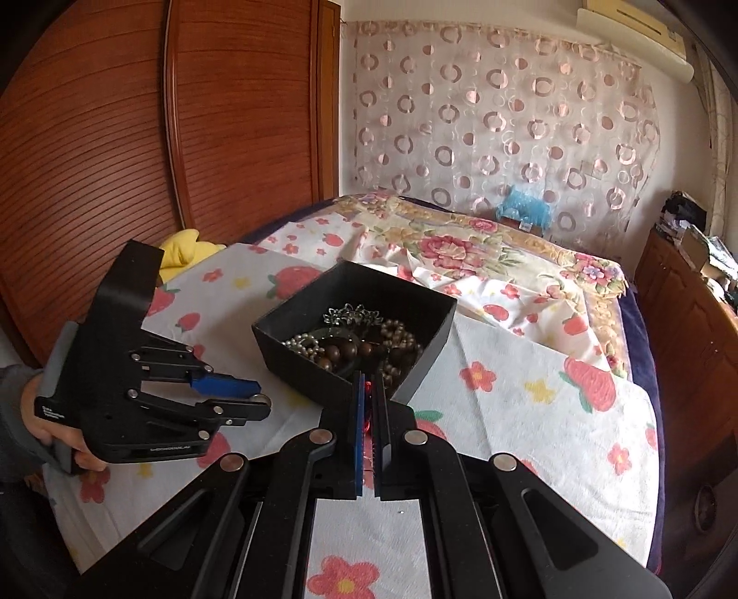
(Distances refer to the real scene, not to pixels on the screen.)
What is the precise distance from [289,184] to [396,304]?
1.101 m

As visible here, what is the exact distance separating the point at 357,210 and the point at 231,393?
3.764 feet

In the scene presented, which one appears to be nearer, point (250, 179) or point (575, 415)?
point (575, 415)

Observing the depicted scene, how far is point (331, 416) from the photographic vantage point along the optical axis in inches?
3.57

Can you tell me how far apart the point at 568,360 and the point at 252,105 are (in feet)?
3.874

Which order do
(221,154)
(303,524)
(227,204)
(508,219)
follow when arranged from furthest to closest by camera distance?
(508,219) > (227,204) > (221,154) > (303,524)

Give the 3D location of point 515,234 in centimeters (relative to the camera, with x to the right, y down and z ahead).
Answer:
(67.8, -34.9, 114.8)

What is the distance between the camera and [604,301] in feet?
2.638

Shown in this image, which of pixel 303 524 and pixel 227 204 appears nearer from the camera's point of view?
pixel 303 524

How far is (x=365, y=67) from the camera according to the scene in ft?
5.117

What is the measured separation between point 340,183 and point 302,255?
5.475 ft

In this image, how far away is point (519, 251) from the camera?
1.054 metres

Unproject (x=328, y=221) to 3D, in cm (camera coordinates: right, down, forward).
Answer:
(-15.7, -35.8, 109.9)

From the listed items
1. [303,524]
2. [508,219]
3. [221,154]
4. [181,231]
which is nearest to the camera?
[303,524]

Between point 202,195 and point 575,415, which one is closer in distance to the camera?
point 575,415

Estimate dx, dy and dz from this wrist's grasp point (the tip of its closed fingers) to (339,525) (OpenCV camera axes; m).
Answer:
(-0.020, 0.105, 0.019)

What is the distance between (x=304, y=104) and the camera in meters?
1.007

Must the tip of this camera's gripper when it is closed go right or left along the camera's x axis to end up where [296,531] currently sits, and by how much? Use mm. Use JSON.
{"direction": "left", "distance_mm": 16}

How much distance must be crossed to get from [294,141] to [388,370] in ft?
3.933

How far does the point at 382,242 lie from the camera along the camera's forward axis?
42.45 inches

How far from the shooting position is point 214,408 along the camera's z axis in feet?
0.547

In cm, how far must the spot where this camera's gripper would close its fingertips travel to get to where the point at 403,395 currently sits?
7.2

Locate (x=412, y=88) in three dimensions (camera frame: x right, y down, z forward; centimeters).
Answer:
(31.4, -157.0, 153.9)

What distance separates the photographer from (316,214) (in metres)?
1.158

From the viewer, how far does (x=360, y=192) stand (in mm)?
2235

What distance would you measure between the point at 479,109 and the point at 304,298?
193.2cm

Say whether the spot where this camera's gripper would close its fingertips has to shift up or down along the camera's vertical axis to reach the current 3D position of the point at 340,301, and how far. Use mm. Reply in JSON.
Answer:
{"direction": "up", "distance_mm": 46}
